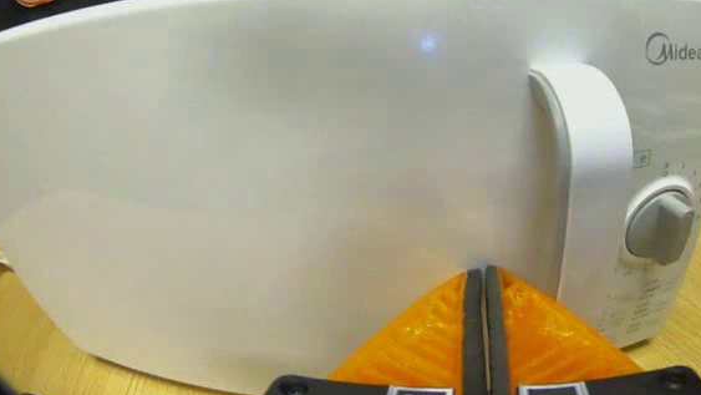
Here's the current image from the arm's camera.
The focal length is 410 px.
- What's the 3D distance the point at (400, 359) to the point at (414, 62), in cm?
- 9.9 cm.
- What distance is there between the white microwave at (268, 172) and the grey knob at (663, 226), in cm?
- 16.1 cm.
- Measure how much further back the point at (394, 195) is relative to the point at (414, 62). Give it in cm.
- 2.3 cm.
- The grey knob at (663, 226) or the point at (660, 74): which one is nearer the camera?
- The point at (660, 74).
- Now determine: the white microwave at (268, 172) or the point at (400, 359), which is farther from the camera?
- The white microwave at (268, 172).
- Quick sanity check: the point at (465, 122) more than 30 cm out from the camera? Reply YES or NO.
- NO.
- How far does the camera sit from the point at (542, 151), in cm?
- 12.7 cm.
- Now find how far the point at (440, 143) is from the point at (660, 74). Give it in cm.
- 9.3 cm.
